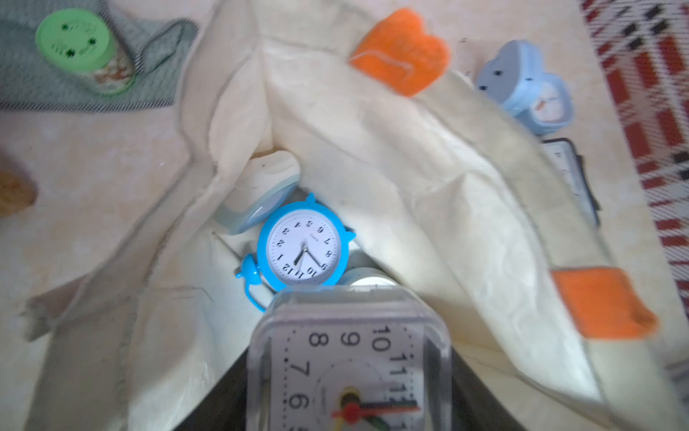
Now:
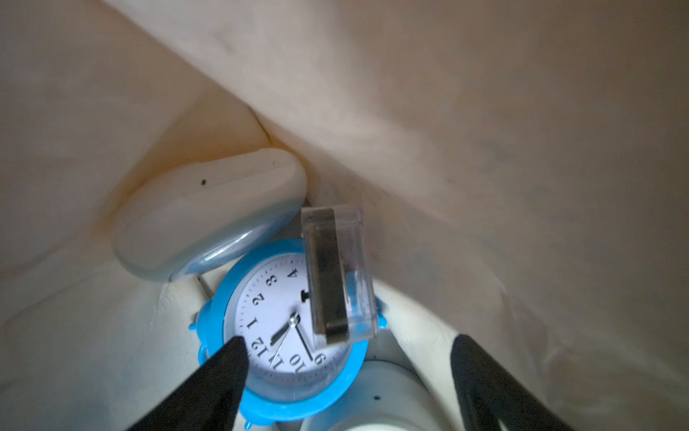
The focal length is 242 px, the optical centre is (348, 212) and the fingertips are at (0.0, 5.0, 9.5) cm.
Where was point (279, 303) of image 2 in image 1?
[293, 242]
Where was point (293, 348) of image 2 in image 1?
[308, 264]
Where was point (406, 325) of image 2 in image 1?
[366, 236]
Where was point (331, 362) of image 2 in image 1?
[330, 267]
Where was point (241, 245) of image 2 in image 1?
[266, 210]
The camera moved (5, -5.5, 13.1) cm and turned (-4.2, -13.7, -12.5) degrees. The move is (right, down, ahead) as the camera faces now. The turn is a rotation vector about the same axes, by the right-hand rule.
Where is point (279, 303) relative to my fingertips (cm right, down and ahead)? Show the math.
Match in image 1: (293, 242)
Lens distortion: small
Corrected for the turn = (293, 242) rotated by (4.2, 13.7, 12.5) degrees = (348, 218)
Parallax in y = 218 - 303 = -85 px
Pixels from centre = 218 - 212 = 6 px
Depth = (focal length * move down - pixels from centre * move ahead) / parallax = (242 * (-5.5) - 6 * 13.1) / (-85) = (-1331 - 78.6) / (-85) = -1409.6 / (-85) = 16.6 cm
Right of the camera ≈ -4.7 cm
Down from the camera ≈ 5.8 cm
Offset = (right, down, depth) - fingertips = (-4.7, 5.8, 16.6) - (0.0, 5.0, 9.5) = (-4.7, 0.8, 7.1) cm
Between the fingers? no
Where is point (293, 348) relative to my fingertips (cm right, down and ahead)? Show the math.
Match in image 1: (308, 264)
Lens distortion: small
Corrected for the turn = (308, 264) rotated by (4.2, 13.7, 12.5) degrees = (358, 242)
Parallax in y = 242 - 348 = -106 px
Pixels from centre = 242 - 212 = 30 px
Depth = (focal length * move down - pixels from centre * move ahead) / parallax = (242 * (-5.5) - 30 * 13.1) / (-106) = (-1331 - 393) / (-106) = -1724 / (-106) = 16.3 cm
Right of the camera ≈ -3.7 cm
Down from the camera ≈ 8.6 cm
Offset = (right, down, depth) - fingertips = (-3.7, 8.6, 16.3) - (0.0, 5.0, 9.5) = (-3.7, 3.6, 6.8) cm
Between the fingers? no
